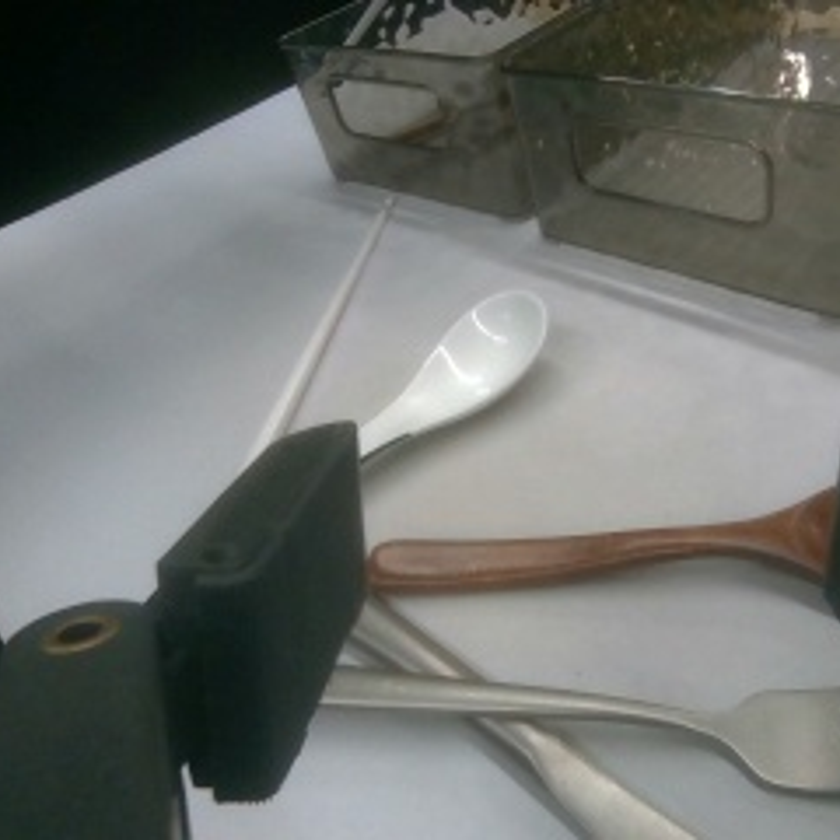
greater camera distance (the fork @ x=813, y=740, the white ceramic spoon @ x=484, y=355) ... the white ceramic spoon
max dimension of the white ceramic spoon @ x=484, y=355 ... 7.1 centimetres
3D dist the fork @ x=813, y=740 to the white ceramic spoon @ x=484, y=355 ... 16.2 centimetres
